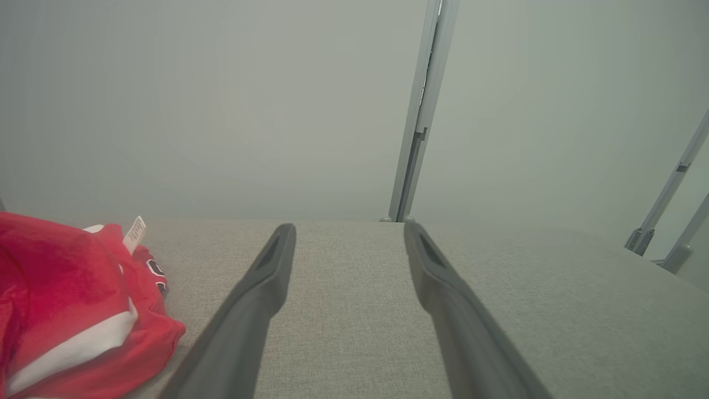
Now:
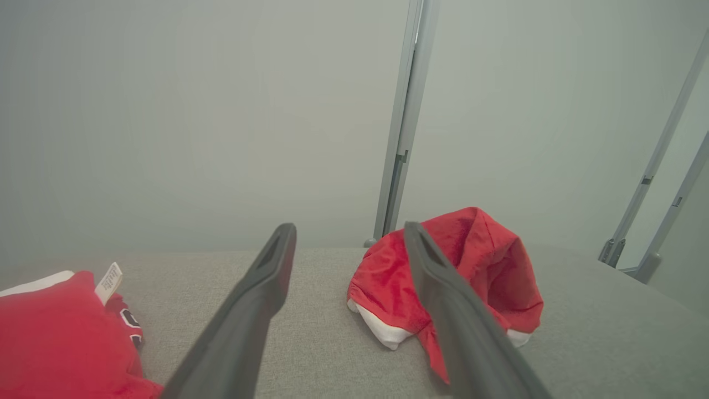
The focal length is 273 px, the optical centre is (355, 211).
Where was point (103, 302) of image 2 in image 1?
[130, 252]
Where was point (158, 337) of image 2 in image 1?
[180, 286]
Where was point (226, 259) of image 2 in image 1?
[244, 224]
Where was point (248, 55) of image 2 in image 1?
[269, 27]
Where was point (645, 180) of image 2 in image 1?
[680, 168]
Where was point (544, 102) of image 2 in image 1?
[575, 79]
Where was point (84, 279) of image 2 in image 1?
[113, 231]
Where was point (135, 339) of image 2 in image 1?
[160, 285]
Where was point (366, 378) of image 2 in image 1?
[370, 332]
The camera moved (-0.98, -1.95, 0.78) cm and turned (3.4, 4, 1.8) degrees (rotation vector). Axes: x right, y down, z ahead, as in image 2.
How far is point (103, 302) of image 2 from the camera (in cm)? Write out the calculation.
In image 1: (130, 252)
Lens distortion: too large to triangulate
Estimated depth ≈ 22.1 cm
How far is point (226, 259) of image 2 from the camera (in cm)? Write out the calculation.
In image 1: (244, 224)
Lens distortion: small
Corrected for the turn = (244, 224) rotated by (-3.4, -4, -1.8) degrees = (221, 245)
Shift in y = 245 - 259 = -14 px
Pixels from centre = 245 - 211 = 34 px
Depth = (focal length · move down - pixels from centre · move ahead) / shift = (273 · (-1.95) - 34 · 0.78) / (-14) = (-532.35 - 26.52) / (-14) = -558.87 / (-14) = 39.9 cm
